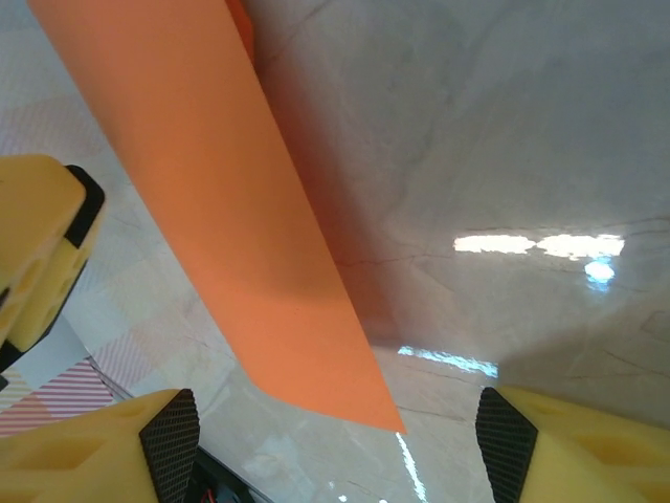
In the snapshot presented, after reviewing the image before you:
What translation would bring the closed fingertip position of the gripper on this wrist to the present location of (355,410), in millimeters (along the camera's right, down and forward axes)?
(7, 18, 45)

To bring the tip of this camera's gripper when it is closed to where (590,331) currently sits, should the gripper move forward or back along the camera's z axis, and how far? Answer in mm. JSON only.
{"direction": "back", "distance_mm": 21}

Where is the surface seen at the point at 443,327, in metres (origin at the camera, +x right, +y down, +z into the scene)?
(0.026, 0.017, 0.095)

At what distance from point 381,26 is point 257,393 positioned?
6.87 inches

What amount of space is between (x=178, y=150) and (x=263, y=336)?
2.87 inches

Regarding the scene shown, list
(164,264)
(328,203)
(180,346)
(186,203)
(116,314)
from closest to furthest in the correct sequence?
(328,203)
(186,203)
(164,264)
(180,346)
(116,314)

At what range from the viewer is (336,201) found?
0.318 feet

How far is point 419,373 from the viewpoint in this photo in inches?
4.30

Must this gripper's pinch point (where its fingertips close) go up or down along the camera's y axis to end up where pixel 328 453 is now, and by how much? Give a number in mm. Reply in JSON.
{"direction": "down", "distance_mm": 53}

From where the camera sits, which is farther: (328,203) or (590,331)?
(328,203)

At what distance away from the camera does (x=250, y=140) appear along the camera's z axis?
10.3cm

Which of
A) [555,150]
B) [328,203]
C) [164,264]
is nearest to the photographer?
[555,150]

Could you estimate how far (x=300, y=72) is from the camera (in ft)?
0.277

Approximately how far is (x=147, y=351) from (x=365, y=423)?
0.770ft

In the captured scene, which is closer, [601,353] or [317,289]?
[601,353]

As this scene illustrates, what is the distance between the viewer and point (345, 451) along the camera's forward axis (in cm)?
16.6

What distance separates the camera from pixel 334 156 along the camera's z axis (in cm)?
9.0

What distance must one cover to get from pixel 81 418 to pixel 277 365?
90 mm

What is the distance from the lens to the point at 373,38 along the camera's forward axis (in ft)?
0.231

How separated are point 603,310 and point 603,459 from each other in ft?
0.082

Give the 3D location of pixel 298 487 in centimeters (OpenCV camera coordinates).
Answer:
(-1.8, 13.5, 23.5)

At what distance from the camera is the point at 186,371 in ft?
0.877

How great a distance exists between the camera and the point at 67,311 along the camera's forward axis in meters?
0.499

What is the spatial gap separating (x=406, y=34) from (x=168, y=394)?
0.268ft

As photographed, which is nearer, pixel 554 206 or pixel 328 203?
pixel 554 206

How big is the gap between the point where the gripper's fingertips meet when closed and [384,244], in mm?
39

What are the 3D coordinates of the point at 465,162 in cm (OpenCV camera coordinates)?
(2.3, -1.6, 7.1)
